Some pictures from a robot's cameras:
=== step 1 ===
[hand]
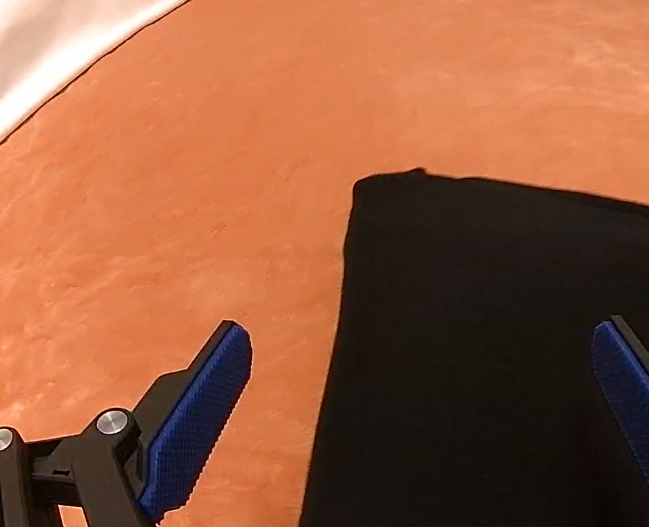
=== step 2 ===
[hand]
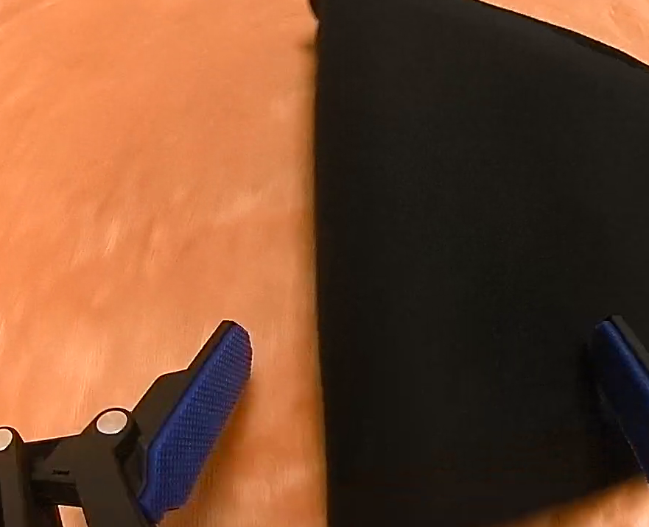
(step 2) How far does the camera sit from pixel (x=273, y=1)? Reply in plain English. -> That's 222 mm.
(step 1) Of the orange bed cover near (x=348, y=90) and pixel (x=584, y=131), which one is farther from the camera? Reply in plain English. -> The orange bed cover near (x=348, y=90) is more distant.
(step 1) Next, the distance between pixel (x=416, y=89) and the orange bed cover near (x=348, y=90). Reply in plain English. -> Best guess: 66 mm.
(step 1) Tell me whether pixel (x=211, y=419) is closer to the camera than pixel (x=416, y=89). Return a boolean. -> true
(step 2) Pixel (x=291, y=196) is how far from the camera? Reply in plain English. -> Looks like 170 mm.
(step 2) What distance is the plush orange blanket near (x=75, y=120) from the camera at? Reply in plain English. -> It's roughly 171 mm from the lens.
